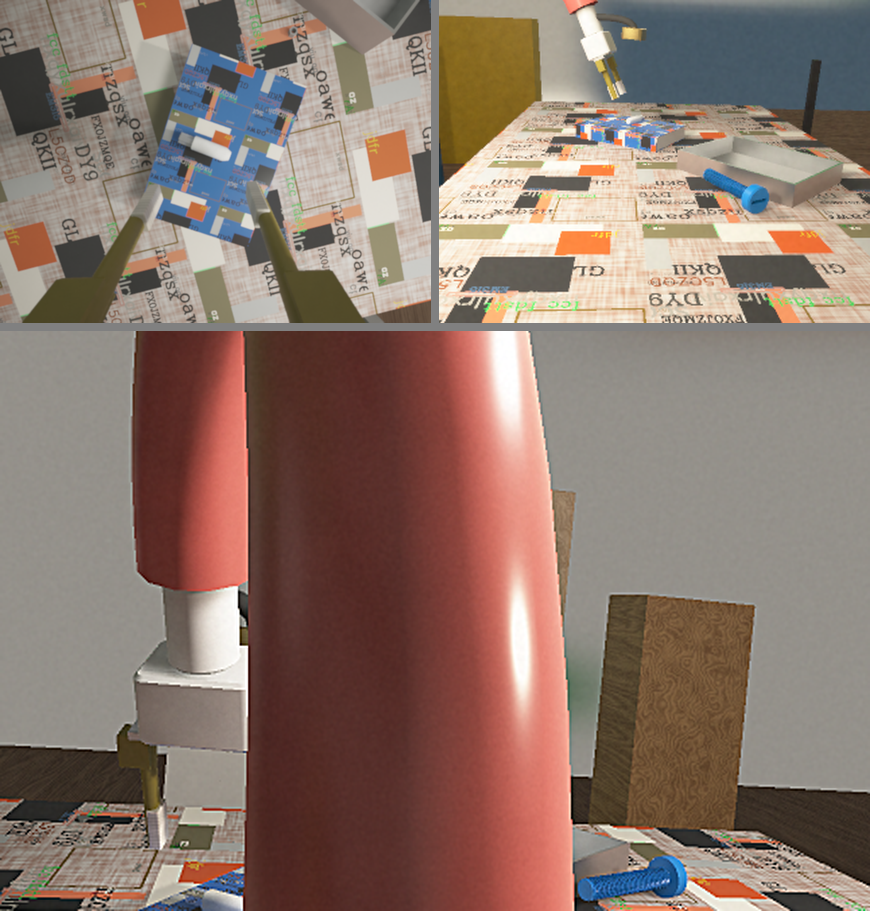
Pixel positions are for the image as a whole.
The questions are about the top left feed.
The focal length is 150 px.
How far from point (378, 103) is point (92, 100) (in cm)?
37.2

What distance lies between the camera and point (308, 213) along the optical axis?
208mm

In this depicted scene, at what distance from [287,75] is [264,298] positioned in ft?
1.008

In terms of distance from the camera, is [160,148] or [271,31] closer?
[160,148]

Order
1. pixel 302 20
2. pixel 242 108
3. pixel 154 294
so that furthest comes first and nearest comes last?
pixel 154 294, pixel 302 20, pixel 242 108

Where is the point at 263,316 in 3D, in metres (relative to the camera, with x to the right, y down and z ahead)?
(0.069, 0.223, 0.218)

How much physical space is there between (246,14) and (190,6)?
7.1 cm

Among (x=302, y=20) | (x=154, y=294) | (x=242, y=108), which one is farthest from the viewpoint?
(x=154, y=294)

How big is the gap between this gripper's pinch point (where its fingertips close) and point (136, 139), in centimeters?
13.4

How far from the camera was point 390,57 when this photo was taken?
0.196m

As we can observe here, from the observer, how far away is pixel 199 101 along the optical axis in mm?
168

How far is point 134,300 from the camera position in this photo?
0.213 metres

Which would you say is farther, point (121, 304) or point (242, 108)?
point (121, 304)

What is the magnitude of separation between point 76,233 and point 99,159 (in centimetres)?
10.6

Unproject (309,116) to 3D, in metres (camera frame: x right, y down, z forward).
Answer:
(0.124, -0.060, 0.200)

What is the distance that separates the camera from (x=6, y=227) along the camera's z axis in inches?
8.01

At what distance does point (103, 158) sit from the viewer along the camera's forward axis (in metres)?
0.199

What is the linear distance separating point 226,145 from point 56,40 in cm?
24.8

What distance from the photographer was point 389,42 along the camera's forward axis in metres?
0.195

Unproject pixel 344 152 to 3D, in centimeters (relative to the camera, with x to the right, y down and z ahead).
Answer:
(17.4, -1.2, 20.4)

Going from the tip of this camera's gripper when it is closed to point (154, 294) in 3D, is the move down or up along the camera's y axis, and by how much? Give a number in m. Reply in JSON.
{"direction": "down", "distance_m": 0.164}

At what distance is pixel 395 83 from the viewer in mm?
199

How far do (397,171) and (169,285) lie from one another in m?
0.351

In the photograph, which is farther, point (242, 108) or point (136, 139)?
point (136, 139)

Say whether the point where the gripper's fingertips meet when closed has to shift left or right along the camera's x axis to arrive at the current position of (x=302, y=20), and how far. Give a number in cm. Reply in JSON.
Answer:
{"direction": "right", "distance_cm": 11.9}

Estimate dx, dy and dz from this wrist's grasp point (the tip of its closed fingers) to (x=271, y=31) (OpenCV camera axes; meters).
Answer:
(0.080, -0.186, 0.075)

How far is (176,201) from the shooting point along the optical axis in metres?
0.175
